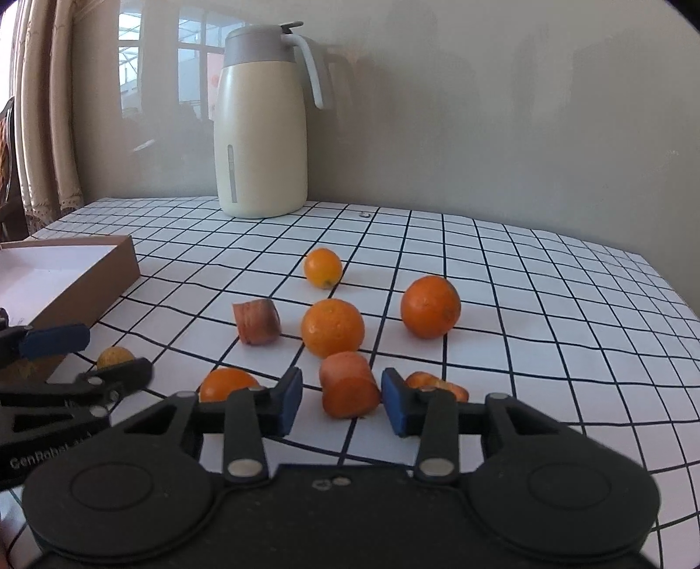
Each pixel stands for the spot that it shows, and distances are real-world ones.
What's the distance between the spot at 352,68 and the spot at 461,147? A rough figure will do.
About 0.20 metres
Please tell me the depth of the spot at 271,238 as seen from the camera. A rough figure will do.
About 0.37 metres
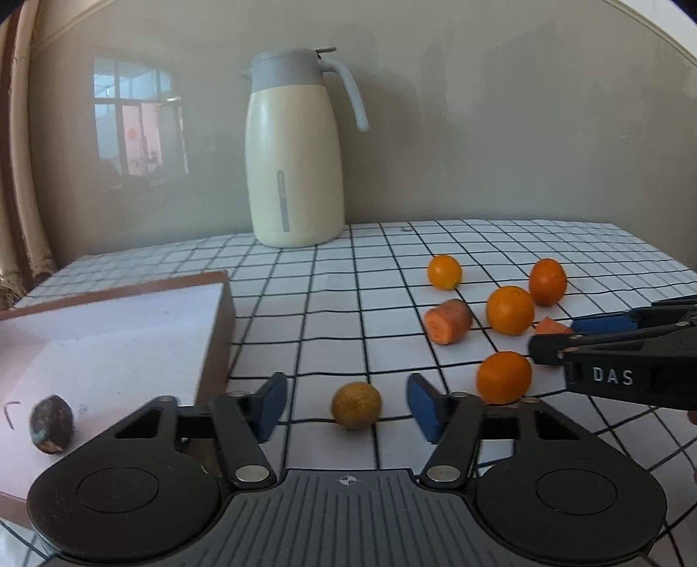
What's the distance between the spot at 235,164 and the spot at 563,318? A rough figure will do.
About 0.51 metres
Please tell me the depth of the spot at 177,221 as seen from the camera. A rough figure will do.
About 0.52 metres
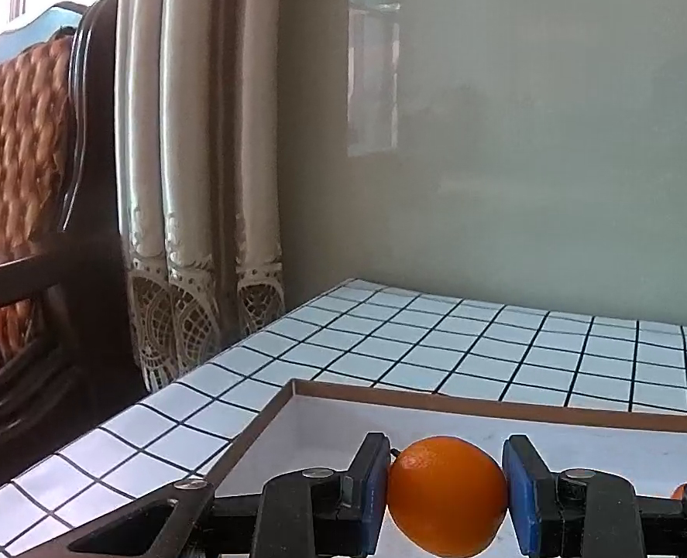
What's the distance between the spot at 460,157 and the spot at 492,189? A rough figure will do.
About 0.05 metres
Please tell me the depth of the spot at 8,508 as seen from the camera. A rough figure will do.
About 0.28 metres
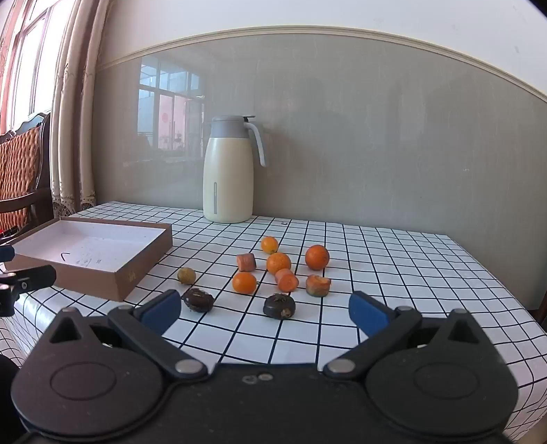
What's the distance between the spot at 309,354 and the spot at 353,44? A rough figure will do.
About 0.74 metres
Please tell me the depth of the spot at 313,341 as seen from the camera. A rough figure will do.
About 0.27 metres
